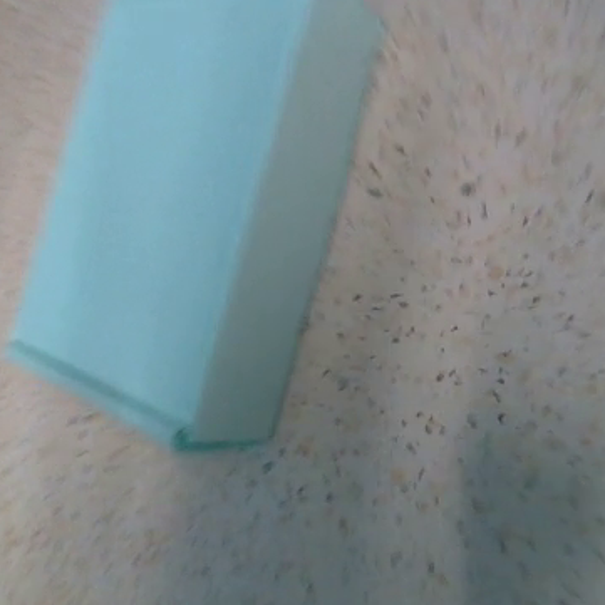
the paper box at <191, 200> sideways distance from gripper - Left: 0.032m.
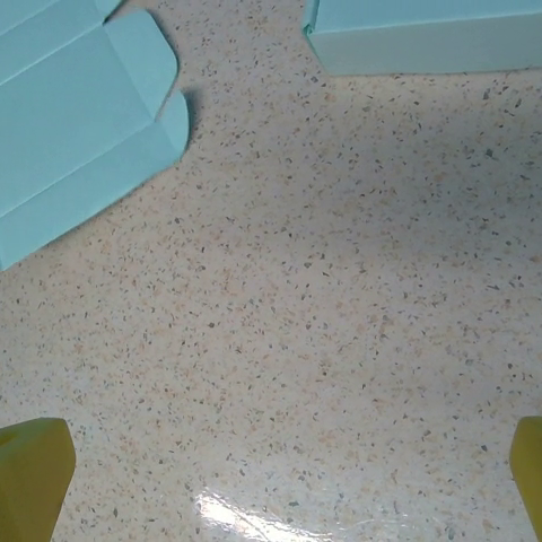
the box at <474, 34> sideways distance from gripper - Right: 0.086m.
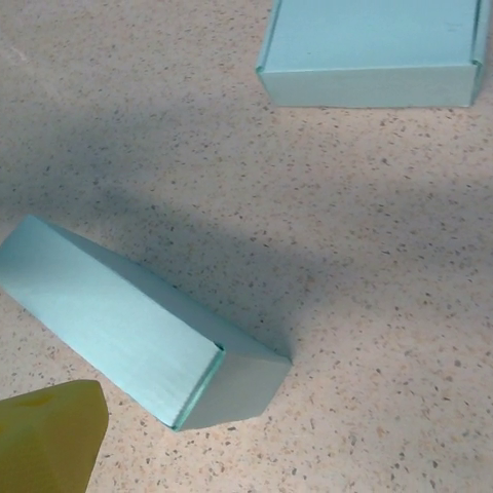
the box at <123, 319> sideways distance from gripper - Left: 0.084m.
